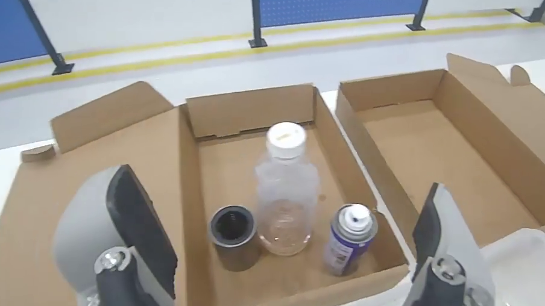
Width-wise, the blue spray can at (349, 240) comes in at 4.1 centimetres.
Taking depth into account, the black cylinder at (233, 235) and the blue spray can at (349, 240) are 12.6 centimetres apart.
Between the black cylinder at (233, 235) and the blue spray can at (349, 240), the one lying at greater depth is the black cylinder.
